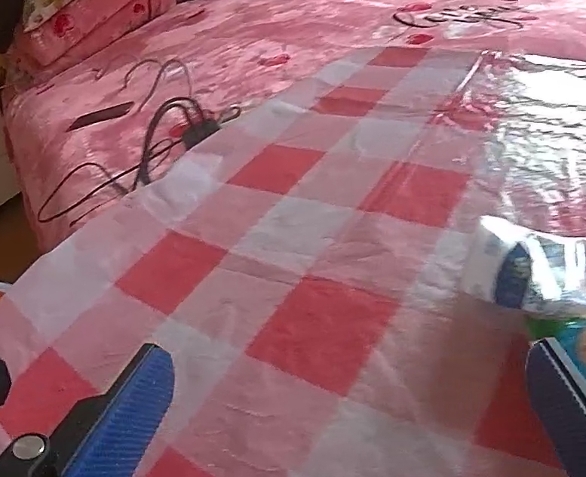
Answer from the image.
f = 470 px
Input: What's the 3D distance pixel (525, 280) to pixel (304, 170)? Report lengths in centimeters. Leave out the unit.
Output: 19.0
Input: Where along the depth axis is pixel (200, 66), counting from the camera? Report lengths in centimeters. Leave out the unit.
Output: 96.8
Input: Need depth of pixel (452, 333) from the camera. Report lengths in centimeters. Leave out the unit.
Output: 19.4
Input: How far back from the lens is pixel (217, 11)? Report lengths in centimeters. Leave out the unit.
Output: 143.2
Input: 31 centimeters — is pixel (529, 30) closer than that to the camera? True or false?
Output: False
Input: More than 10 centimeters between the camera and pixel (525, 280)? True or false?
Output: True
